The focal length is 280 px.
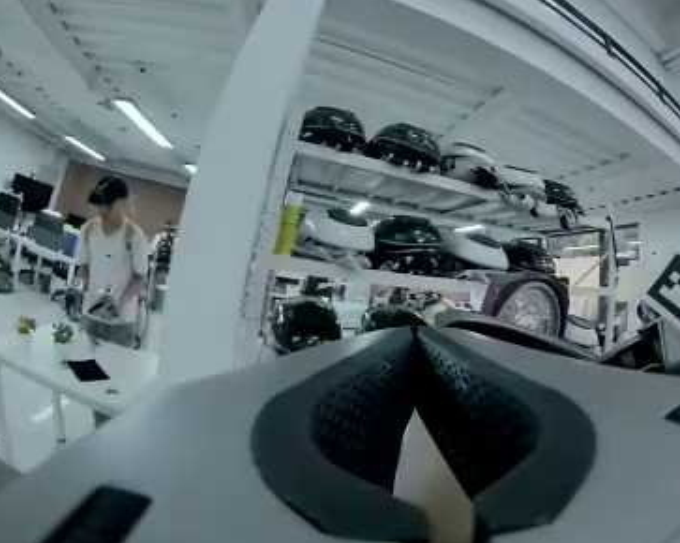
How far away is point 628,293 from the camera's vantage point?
3.27 metres

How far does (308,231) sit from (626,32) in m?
5.06

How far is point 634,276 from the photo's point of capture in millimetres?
3184

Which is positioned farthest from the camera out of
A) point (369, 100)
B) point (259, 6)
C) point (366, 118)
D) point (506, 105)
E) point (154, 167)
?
point (154, 167)

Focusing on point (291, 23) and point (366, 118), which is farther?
point (366, 118)

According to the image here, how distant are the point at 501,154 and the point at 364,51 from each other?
209.5 cm

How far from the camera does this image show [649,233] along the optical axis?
117.05 inches

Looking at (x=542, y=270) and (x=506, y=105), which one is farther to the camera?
(x=506, y=105)

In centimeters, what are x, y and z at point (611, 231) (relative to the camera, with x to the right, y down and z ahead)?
(171.4, -15.5, 129.4)

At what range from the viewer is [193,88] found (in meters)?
2.52

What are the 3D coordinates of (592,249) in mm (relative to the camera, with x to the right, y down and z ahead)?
(4868, -140, 4206)

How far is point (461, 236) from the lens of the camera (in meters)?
1.24

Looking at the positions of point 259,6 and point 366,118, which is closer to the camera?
point 259,6

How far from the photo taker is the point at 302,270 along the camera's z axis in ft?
3.37

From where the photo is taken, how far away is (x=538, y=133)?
2.08 meters

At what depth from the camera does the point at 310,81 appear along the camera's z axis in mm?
2106

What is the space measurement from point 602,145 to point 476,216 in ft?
6.59

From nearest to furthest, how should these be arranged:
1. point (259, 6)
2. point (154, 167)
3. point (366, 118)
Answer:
point (259, 6), point (366, 118), point (154, 167)

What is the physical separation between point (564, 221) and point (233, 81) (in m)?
1.65

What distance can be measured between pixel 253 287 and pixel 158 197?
6.19 meters

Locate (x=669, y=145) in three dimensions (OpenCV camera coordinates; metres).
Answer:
(3.041, -0.983, 1.338)

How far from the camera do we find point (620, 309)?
339.4 cm

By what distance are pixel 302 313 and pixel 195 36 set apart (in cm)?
222.1
